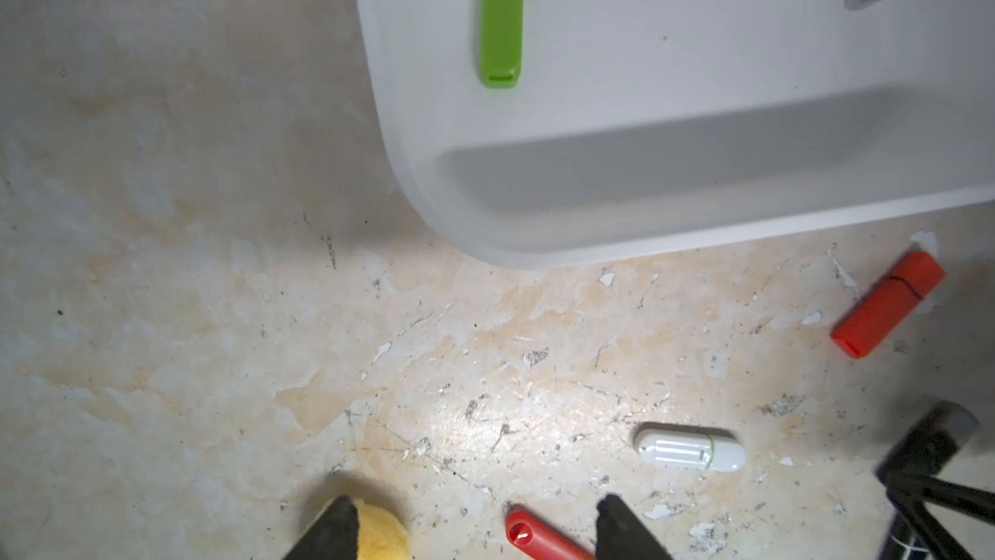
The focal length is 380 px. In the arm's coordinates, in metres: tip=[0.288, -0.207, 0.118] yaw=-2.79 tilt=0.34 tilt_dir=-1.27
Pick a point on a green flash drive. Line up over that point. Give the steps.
Green flash drive: pixel (502, 22)
Going straight down, the gripper lands at: (487, 370)
Gap right in the picture ~ 0.007 m
Gap up in the picture ~ 0.151 m
Picture right, in the arm's axes = (cos(yaw), sin(yaw)) = (cos(-2.79), sin(-2.79)) = (-0.939, -0.344)
Picture up, in the arm's axes = (-sin(yaw), cos(yaw)) = (0.344, -0.939)
Move = gap right * picture right + gap up * picture up = 0.007 * (-0.939, -0.344) + 0.151 * (0.344, -0.939) = (0.045, -0.144) m
New position = tip + move = (0.288, -0.207) + (0.045, -0.144) = (0.333, -0.351) m
Distance to move = sqrt(0.045**2 + (-0.144)**2) = 0.151 m
Lined up before moving (within 0.02 m)? 0.151 >= 0.02, so no
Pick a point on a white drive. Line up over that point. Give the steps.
White drive: pixel (689, 447)
Going straight down, the gripper lands at: (487, 370)
Gap right in the picture ~ 0.106 m
Gap up in the picture ~ -0.038 m
Picture right, in the arm's axes = (cos(yaw), sin(yaw)) = (cos(-2.79), sin(-2.79)) = (-0.939, -0.344)
Picture up, in the arm's axes = (-sin(yaw), cos(yaw)) = (0.344, -0.939)
Move = gap right * picture right + gap up * picture up = 0.106 * (-0.939, -0.344) + (-0.038) * (0.344, -0.939) = (-0.113, -0.001) m
New position = tip + move = (0.288, -0.207) + (-0.113, -0.001) = (0.175, -0.208) m
Distance to move = sqrt((-0.113)**2 + (-0.001)**2) = 0.113 m
Lined up before moving (within 0.02 m)? 0.113 >= 0.02, so no
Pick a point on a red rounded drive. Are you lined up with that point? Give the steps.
Red rounded drive: pixel (550, 550)
Going straight down, the gripper lands at: (487, 370)
Gap right in the picture ~ 0.034 m
Gap up in the picture ~ -0.096 m
Picture right, in the arm's axes = (cos(yaw), sin(yaw)) = (cos(-2.79), sin(-2.79)) = (-0.939, -0.344)
Picture up, in the arm's axes = (-sin(yaw), cos(yaw)) = (0.344, -0.939)
Move = gap right * picture right + gap up * picture up = 0.034 * (-0.939, -0.344) + (-0.096) * (0.344, -0.939) = (-0.065, 0.078) m
New position = tip + move = (0.288, -0.207) + (-0.065, 0.078) = (0.223, -0.129) m
Distance to move = sqrt((-0.065)**2 + 0.078**2) = 0.102 m
Lined up (within 0.02 m)? 0.102 >= 0.02, so no
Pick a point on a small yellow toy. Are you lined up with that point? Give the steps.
Small yellow toy: pixel (380, 550)
Going straight down, the gripper lands at: (487, 370)
Gap right in the picture ~ -0.055 m
Gap up in the picture ~ -0.079 m
Picture right, in the arm's axes = (cos(yaw), sin(yaw)) = (cos(-2.79), sin(-2.79)) = (-0.939, -0.344)
Picture up, in the arm's axes = (-sin(yaw), cos(yaw)) = (0.344, -0.939)
Move = gap right * picture right + gap up * picture up = -0.055 * (-0.939, -0.344) + (-0.079) * (0.344, -0.939) = (0.024, 0.093) m
New position = tip + move = (0.288, -0.207) + (0.024, 0.093) = (0.312, -0.114) m
Distance to move = sqrt(0.024**2 + 0.093**2) = 0.096 m
Lined up (within 0.02 m)? 0.096 >= 0.02, so no
